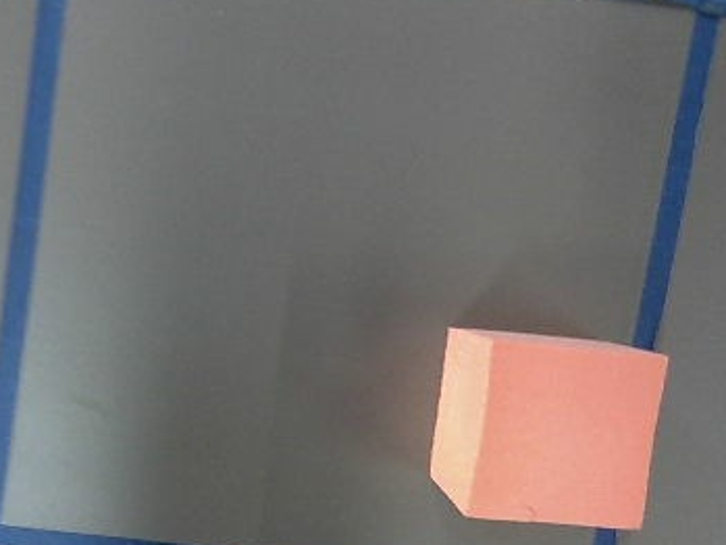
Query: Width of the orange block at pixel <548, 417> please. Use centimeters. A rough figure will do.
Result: 8 cm.
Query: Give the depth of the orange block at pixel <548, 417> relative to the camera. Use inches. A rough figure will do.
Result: 13 in.
